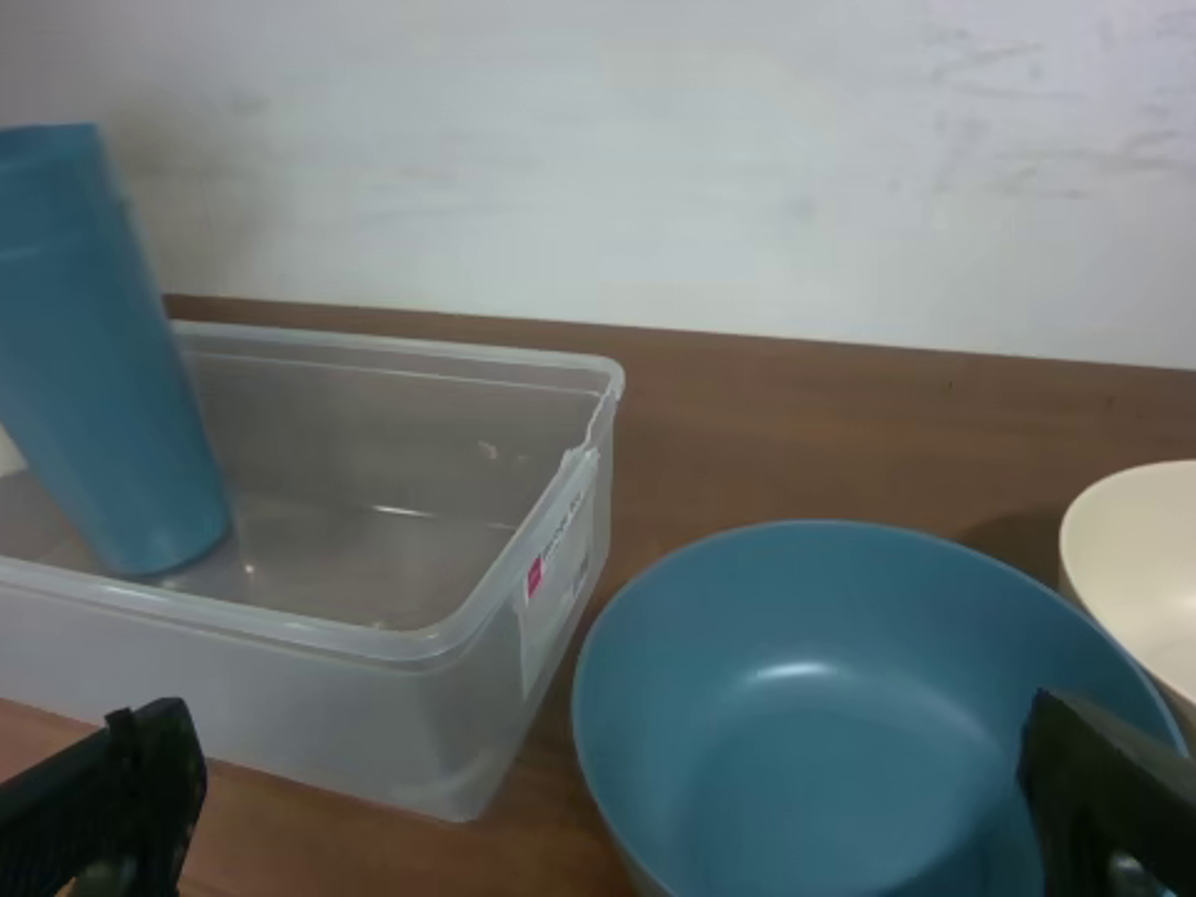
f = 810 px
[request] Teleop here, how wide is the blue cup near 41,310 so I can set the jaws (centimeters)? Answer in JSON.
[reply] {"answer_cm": 8.5}
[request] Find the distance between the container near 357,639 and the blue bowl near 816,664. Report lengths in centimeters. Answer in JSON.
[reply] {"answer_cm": 17.8}
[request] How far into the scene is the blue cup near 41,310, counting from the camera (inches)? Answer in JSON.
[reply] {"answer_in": 12.6}
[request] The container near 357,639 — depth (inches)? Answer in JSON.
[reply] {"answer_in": 8.9}
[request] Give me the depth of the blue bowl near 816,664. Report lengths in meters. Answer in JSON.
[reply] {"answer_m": 0.312}
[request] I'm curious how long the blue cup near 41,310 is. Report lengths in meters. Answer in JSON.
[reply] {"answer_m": 0.166}
